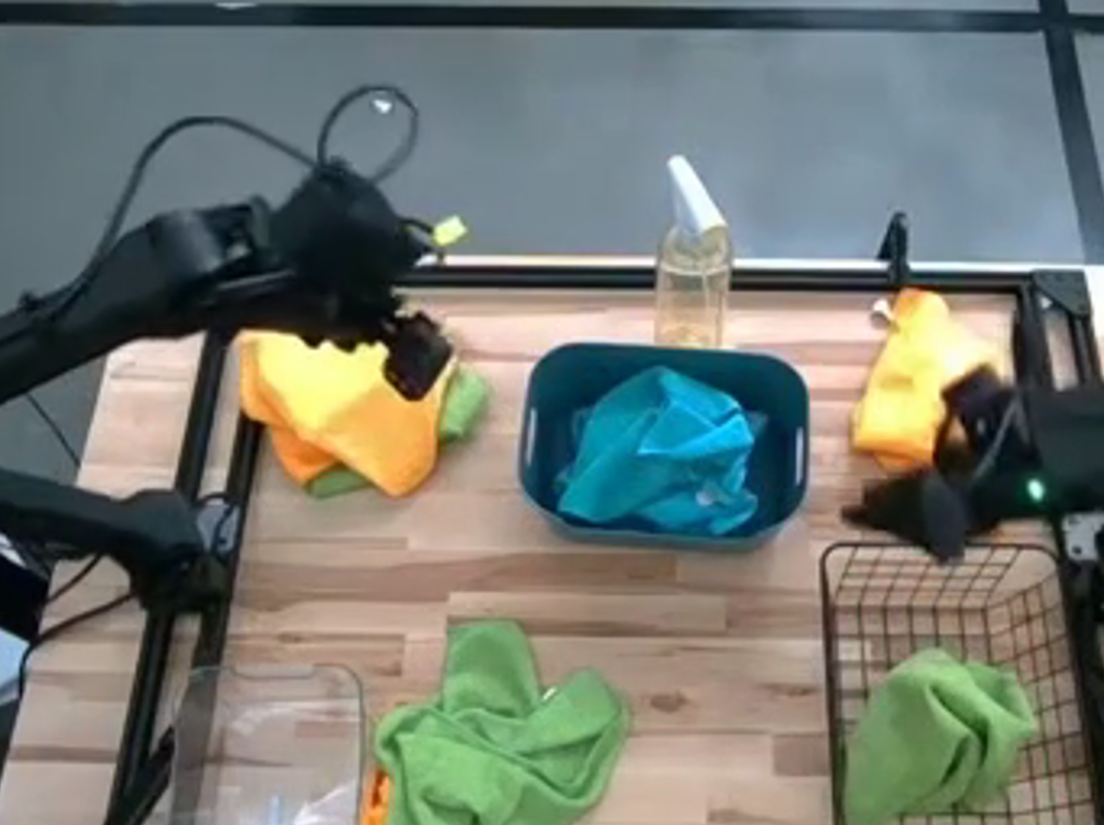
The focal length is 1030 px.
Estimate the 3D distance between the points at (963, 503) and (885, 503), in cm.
7.6
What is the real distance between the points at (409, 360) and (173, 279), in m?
0.191
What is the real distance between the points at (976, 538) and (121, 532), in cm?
67.8
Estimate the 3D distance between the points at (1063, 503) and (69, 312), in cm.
65.1
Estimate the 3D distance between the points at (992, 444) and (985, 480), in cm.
2.5
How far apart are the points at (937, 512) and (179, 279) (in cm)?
50.0
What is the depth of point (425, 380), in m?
0.802
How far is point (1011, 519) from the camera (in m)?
0.692
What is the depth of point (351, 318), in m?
0.792
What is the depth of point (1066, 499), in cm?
66.6
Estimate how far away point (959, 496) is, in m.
0.635
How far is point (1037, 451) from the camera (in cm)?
67.0
